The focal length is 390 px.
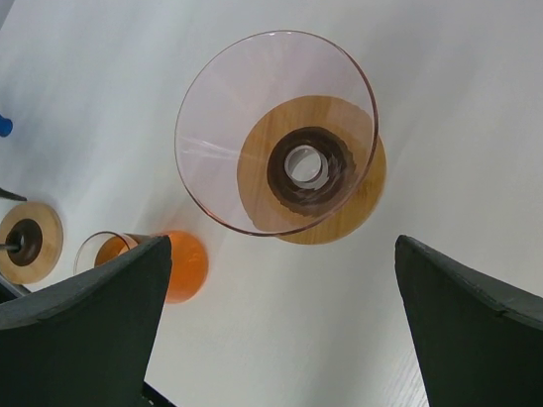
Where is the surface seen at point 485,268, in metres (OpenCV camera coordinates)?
(0.212, 0.065, 0.376)

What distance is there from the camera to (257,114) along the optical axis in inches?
12.26

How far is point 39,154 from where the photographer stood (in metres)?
0.60

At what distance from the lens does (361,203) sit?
0.29 meters

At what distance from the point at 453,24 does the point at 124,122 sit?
17.39 inches

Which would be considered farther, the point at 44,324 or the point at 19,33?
the point at 19,33

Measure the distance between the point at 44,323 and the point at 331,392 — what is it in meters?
0.40

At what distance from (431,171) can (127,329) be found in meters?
0.37

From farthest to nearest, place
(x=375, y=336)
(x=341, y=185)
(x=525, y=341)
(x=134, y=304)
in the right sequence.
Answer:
(x=375, y=336) > (x=341, y=185) > (x=134, y=304) > (x=525, y=341)

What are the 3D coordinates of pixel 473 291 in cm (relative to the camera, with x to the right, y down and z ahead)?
(4.7, 2.1, 8.8)

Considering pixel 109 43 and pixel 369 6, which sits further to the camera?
pixel 109 43

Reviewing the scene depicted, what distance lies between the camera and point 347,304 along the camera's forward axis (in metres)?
0.42

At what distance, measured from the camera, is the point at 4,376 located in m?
0.06

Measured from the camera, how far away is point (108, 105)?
570 mm

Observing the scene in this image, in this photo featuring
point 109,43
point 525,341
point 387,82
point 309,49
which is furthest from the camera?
point 109,43

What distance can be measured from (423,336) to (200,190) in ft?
0.49

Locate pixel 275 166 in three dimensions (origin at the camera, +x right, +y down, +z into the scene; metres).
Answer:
(0.004, -0.030, 0.312)

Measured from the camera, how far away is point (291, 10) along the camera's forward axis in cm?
49.0

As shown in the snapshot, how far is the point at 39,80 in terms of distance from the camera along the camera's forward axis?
2.061 feet

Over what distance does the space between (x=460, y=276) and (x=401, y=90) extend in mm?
374

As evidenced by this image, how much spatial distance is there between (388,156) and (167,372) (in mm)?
369

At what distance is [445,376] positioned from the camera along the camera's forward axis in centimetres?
10.2

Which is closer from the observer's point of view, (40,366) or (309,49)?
(40,366)
